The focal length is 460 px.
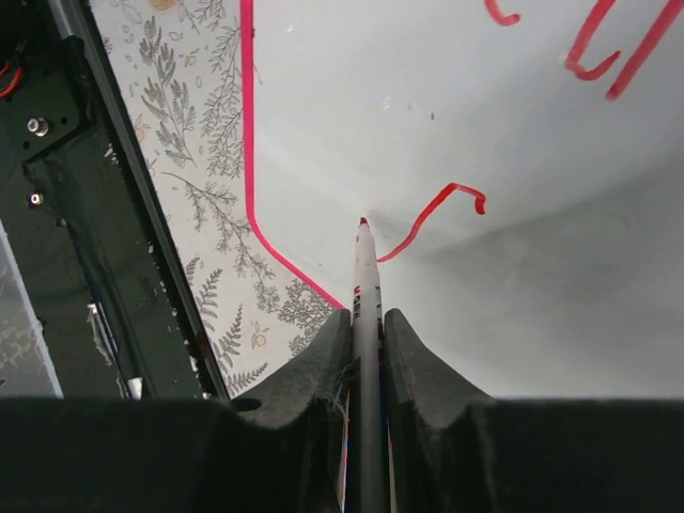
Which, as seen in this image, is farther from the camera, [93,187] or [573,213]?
[93,187]

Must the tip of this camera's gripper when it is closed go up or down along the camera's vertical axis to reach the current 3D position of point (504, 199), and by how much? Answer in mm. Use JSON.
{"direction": "up", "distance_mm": 39}

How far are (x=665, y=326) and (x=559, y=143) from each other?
0.068 meters

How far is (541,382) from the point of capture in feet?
0.636

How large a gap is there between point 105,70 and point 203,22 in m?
0.091

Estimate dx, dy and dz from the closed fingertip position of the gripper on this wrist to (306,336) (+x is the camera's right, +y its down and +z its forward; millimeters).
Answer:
(-31, 32, 157)

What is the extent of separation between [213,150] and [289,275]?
10.3 cm

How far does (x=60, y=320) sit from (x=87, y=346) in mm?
32

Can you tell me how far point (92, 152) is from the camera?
0.357m

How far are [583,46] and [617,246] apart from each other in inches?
2.32

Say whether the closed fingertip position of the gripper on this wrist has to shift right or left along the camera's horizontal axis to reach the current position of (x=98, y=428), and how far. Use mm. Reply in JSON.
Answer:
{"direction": "left", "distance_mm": 26}

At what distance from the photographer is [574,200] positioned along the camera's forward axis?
13.3 cm

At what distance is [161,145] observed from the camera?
0.339 meters

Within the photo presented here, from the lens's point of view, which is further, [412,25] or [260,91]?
[260,91]

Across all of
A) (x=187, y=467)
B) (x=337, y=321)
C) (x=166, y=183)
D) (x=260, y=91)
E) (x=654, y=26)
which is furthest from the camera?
(x=166, y=183)

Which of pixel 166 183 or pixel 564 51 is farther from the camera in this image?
pixel 166 183

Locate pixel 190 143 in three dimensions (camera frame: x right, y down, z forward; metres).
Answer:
(-0.105, -0.079, 0.331)

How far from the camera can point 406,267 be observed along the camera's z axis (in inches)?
8.15

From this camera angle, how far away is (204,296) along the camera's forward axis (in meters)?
0.330

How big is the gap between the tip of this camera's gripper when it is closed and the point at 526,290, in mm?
64

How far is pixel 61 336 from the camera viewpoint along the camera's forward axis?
36.7cm

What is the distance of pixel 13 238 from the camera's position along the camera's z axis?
1.250ft

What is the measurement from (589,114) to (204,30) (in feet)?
0.947

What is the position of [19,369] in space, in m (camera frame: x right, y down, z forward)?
(-0.258, 0.091, 0.383)

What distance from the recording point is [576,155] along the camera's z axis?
0.407 feet

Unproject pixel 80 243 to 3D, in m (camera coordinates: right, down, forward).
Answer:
(-0.197, -0.010, 0.361)

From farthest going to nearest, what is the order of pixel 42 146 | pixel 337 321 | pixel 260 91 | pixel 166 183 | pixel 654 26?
pixel 42 146
pixel 166 183
pixel 260 91
pixel 337 321
pixel 654 26
